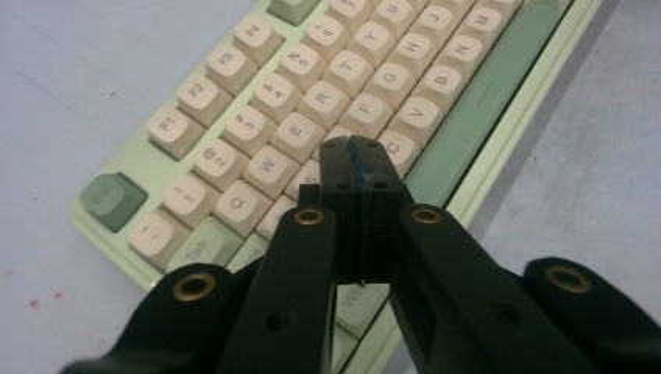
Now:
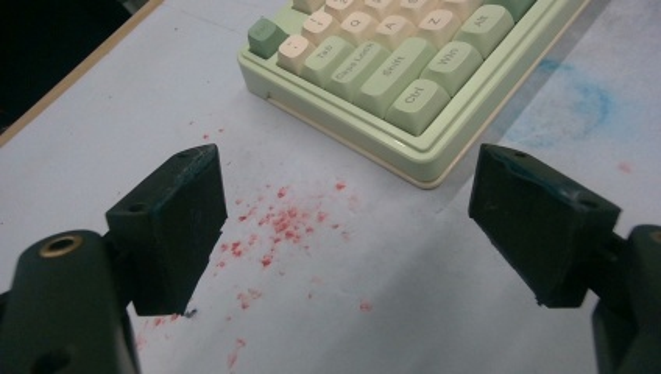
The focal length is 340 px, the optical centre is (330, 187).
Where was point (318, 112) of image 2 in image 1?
hidden
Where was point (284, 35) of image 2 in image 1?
[140, 195]
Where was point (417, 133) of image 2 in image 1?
out of view
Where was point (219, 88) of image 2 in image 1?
[52, 213]
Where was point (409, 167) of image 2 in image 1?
out of view
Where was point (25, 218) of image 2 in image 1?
out of view
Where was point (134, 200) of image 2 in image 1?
on the gripper
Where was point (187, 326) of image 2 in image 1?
out of view
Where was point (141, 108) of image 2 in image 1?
out of view
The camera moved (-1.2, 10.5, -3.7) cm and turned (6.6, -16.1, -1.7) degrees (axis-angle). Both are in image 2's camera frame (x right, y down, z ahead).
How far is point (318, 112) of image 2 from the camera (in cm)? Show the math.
In image 1: hidden, so can't triangulate
Estimated depth ≈ 17.0 cm
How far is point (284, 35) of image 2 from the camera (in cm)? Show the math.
In image 1: (140, 195)
Lens distortion: small
Corrected for the turn = (140, 195) rotated by (-6.6, 16.1, 1.7) degrees = (249, 228)
Shift in y = 228 - 35 = 193 px
Pixels from centre = 228 - 187 = 41 px
Depth = (focal length · move down - pixels from centre · move ahead) / shift = (340 · 10.5 - 41 · (-3.7)) / 193 = (3570 - (-151.7)) / 193 = 3721.7 / 193 = 19.3 cm
